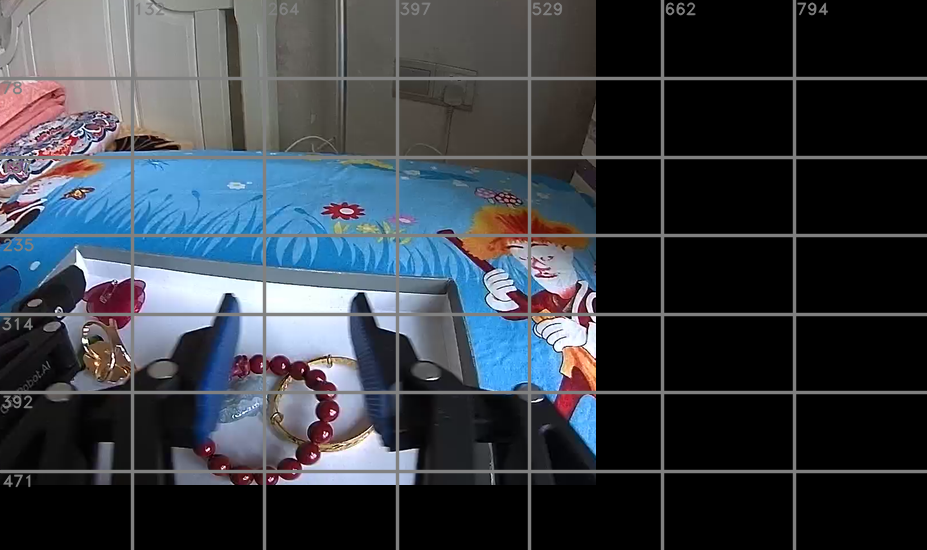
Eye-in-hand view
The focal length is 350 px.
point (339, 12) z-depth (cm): 55
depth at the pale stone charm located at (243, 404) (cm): 17
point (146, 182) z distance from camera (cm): 41
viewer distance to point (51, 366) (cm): 9
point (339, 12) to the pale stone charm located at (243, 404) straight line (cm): 65
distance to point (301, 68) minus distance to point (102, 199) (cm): 35
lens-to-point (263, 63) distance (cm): 69
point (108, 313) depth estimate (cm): 21
